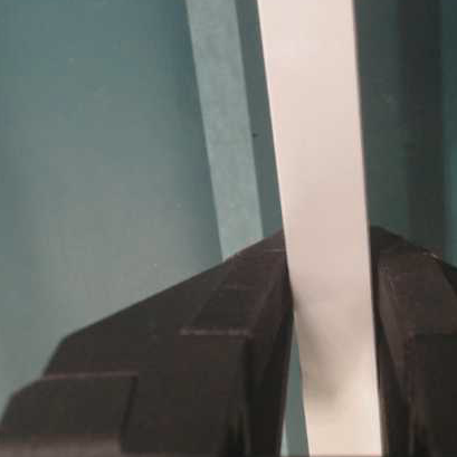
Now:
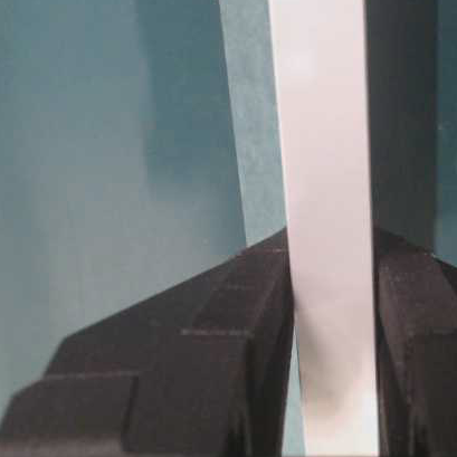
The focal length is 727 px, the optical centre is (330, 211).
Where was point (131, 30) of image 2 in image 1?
[100, 13]
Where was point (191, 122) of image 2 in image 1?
[160, 100]
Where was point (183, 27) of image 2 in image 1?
[150, 9]
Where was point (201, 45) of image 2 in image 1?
[167, 26]
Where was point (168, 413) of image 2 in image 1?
on the gripper
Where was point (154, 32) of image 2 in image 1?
[122, 15]
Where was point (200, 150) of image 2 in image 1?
[169, 127]
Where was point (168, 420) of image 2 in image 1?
on the gripper
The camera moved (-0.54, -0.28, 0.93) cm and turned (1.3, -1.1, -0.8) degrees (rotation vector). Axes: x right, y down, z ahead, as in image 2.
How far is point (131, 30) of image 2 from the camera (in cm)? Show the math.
Same point in image 1: (100, 13)
Lens distortion: small
Without the rotation = (100, 13) rotated by (-1.3, 1.1, 0.8) degrees = (119, 29)
Disparity in x = 119 - 131 = -12 px
Pixels from centre = 119 - 330 = -211 px
Depth = (focal length · move right - pixels from centre · move ahead) / disparity = (727 · (-0.54) - (-211) · 0.93) / (-12) = (-392.58 - (-196.23)) / (-12) = -196.35 / (-12) = 16.4 cm
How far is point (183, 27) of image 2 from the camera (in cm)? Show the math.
Same point in image 1: (150, 9)
Lens distortion: small
Without the rotation = (150, 9) rotated by (-1.3, 1.1, 0.8) degrees = (168, 25)
Disparity in x = 168 - 183 = -15 px
Pixels from centre = 168 - 330 = -162 px
Depth = (focal length · move right - pixels from centre · move ahead) / disparity = (727 · (-0.54) - (-162) · 0.93) / (-15) = (-392.58 - (-150.66)) / (-15) = -241.92 / (-15) = 16.1 cm
